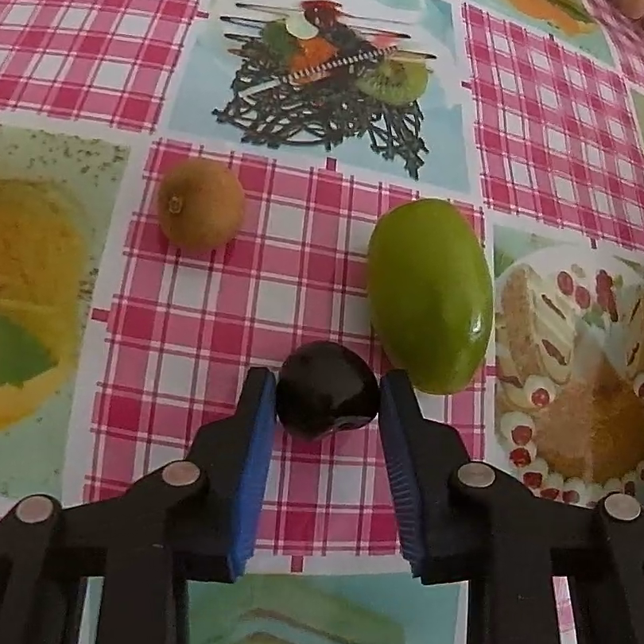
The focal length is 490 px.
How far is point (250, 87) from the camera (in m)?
0.167
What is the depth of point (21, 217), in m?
0.128
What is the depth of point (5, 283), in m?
0.120
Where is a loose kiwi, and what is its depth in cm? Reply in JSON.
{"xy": [200, 204], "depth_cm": 12.3}
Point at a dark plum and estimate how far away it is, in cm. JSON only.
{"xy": [327, 399], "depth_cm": 11.6}
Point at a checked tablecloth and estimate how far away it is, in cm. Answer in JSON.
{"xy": [60, 28], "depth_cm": 15.3}
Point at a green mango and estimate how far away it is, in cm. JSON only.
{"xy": [429, 296], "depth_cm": 12.4}
